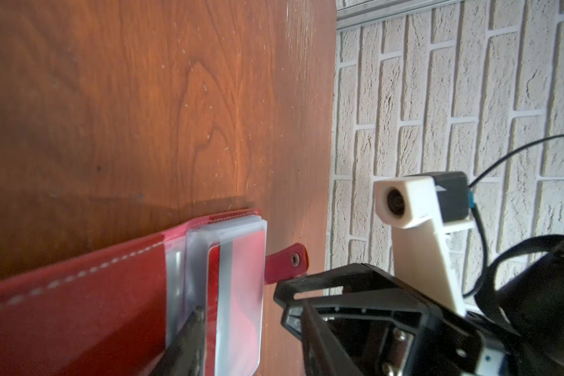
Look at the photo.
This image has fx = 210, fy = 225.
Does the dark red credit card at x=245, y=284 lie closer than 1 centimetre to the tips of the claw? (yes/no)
No.
